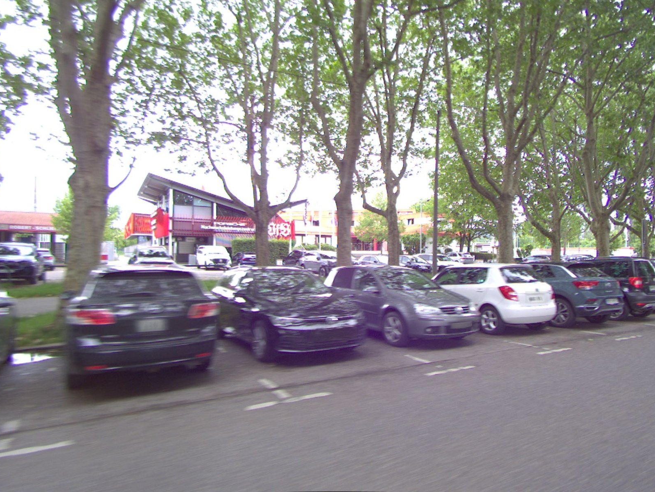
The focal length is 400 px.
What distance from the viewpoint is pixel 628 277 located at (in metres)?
10.5

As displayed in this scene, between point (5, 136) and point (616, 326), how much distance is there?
22.1 meters

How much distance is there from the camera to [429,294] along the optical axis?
7.37 meters

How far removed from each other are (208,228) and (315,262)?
18613 mm

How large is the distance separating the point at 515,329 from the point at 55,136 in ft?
71.7

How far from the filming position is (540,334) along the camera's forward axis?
809 cm

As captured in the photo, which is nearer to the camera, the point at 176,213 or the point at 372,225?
the point at 176,213

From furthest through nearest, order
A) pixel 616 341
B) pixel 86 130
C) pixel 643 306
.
pixel 643 306 > pixel 86 130 > pixel 616 341

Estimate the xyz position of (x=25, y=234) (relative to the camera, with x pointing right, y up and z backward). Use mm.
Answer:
(-25680, 949, -35075)

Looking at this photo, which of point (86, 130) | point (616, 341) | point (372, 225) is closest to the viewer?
point (616, 341)

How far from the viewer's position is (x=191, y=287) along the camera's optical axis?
16.9 ft

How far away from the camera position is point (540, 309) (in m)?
8.40

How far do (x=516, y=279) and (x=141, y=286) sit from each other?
723 centimetres

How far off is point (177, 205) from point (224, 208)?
5.81 m

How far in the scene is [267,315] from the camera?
5.95 meters

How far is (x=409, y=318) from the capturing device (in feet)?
23.1

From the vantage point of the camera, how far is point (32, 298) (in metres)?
12.2

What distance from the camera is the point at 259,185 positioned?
711 inches

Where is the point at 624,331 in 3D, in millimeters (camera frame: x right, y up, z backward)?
(6327, -1749, -8424)

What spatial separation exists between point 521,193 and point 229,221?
2636cm

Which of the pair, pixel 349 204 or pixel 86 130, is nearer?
pixel 86 130

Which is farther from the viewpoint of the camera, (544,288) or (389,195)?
(389,195)

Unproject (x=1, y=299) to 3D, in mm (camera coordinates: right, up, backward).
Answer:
(-4316, -674, -5447)
